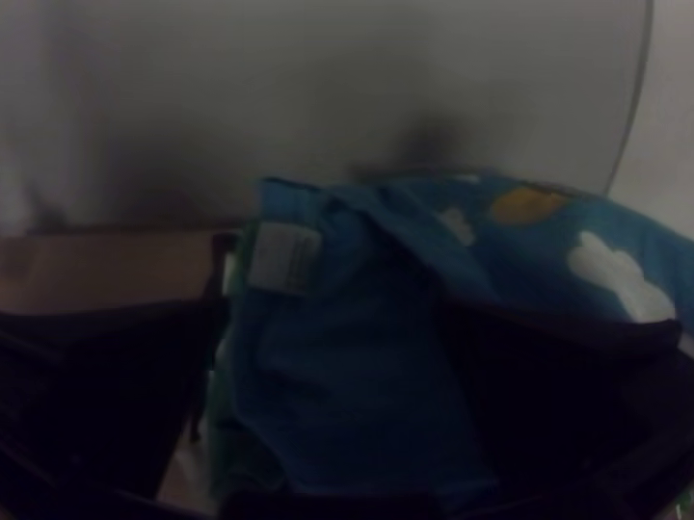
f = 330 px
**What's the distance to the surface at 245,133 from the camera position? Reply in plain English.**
The surface at 245,133 sits 46.9 cm from the camera.

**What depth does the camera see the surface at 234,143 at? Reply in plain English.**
The distance from the camera to the surface at 234,143 is 48.2 cm.

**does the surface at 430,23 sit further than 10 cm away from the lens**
yes

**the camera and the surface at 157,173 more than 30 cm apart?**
yes

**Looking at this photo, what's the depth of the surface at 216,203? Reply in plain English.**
From the viewpoint of this photo, the surface at 216,203 is 58.1 cm away.

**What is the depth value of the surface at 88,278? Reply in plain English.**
Measured from the camera, the surface at 88,278 is 41.0 cm away.

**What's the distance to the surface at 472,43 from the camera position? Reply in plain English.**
The camera is separated from the surface at 472,43 by 34.7 cm.

